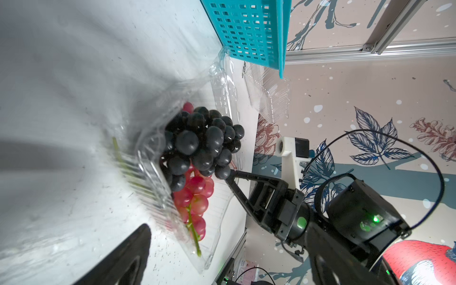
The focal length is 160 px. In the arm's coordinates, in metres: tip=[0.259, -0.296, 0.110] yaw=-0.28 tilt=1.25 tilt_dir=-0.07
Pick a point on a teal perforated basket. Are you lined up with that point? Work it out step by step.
Teal perforated basket: pixel (250, 24)
Where the gripper would land if lowered straight down: (112, 197)
Offset right in the picture ~ 0.160 m
Offset up in the picture ~ 0.152 m
Picture right, in the arm's axes = (cos(yaw), sin(yaw)) = (cos(-0.28), sin(-0.28)) = (0.961, -0.276)
Picture up, in the arm's axes = (-sin(yaw), cos(yaw)) = (0.276, 0.961)
Move = offset right * picture right + offset up * picture up = 0.160 * (0.961, -0.276) + 0.152 * (0.276, 0.961) = (0.196, 0.102) m
Target = tip + move = (0.259, -0.296) + (0.196, 0.102) = (0.455, -0.194) m
Length of the move = sqrt(0.196**2 + 0.102**2) = 0.221 m
Lined up (within 0.02 m)? 0.221 >= 0.02, so no
